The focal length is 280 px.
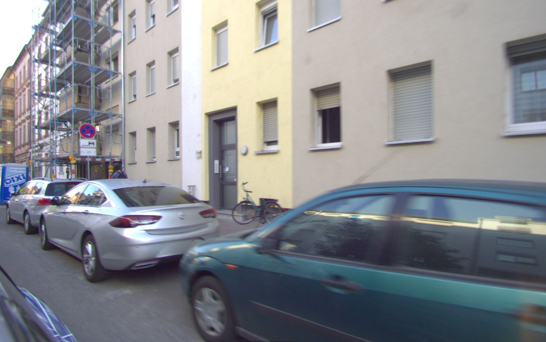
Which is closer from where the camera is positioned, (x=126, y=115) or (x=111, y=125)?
(x=126, y=115)

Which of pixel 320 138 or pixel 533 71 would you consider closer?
pixel 533 71

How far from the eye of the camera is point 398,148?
5412 millimetres

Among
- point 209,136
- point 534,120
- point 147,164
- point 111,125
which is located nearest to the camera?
point 534,120

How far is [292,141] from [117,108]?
460 inches

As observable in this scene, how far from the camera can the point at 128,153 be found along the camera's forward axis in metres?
13.4

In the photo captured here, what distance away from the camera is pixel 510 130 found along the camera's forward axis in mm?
4360

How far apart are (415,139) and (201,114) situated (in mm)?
6676

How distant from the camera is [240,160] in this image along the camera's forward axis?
27.3ft

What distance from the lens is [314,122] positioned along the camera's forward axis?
685 cm

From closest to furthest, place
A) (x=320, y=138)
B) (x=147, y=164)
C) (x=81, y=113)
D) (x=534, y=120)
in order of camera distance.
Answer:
(x=534, y=120) < (x=320, y=138) < (x=147, y=164) < (x=81, y=113)

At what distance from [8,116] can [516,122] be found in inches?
1927

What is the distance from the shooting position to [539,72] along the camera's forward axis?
462 centimetres

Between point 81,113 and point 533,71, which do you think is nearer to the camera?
point 533,71

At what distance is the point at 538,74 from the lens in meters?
4.59

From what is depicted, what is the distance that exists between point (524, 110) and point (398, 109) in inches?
75.4

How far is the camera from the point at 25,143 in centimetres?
3187

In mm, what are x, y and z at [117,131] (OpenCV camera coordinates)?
(-7797, -1921, 14671)

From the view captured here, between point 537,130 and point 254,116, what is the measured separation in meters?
5.80

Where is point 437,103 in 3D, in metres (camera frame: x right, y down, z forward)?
(2.98, -1.15, 5.02)

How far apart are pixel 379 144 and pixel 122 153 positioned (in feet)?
39.9

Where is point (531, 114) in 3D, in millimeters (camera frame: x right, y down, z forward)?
(4325, -887, 4663)

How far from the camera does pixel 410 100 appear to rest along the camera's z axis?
5503 mm
